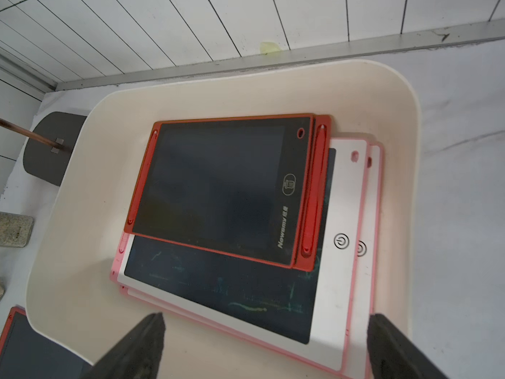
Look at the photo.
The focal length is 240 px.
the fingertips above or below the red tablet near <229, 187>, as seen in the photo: Below.
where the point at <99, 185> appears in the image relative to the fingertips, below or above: Above.
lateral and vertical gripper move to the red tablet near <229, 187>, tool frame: 41 millimetres to the left, 31 millimetres down.
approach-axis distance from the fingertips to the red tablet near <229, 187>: 177 millimetres.
